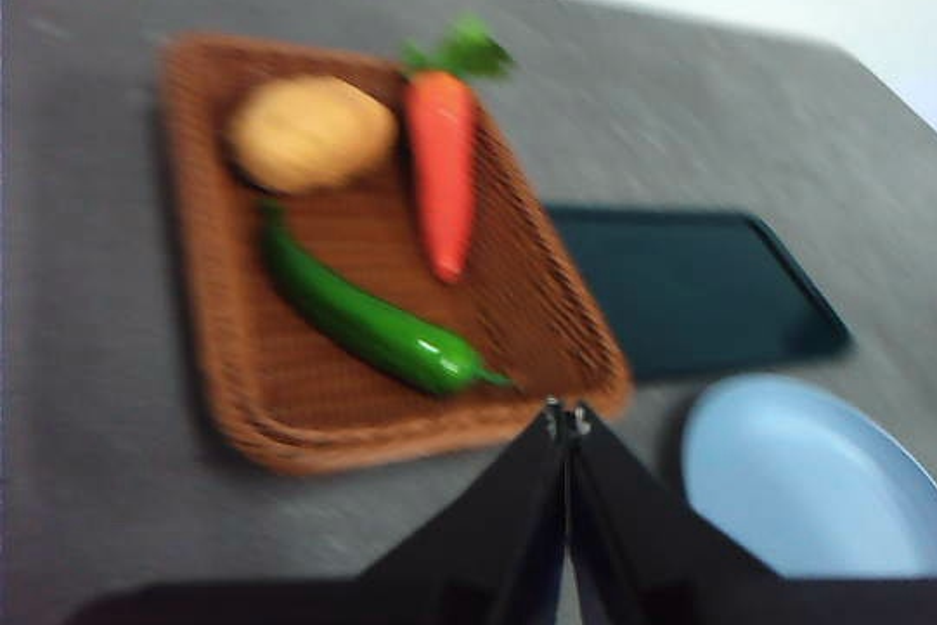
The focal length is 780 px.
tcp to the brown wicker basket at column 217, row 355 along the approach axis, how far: 6.4 inches
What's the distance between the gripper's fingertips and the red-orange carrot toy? 14.3 inches
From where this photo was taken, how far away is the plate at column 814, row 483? 19.4 inches
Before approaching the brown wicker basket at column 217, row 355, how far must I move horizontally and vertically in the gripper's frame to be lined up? 5.4 inches left, 2.7 inches down
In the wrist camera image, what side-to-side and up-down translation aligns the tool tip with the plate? 6.1 inches right, 8.9 inches down
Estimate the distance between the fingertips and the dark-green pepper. 10.6 inches
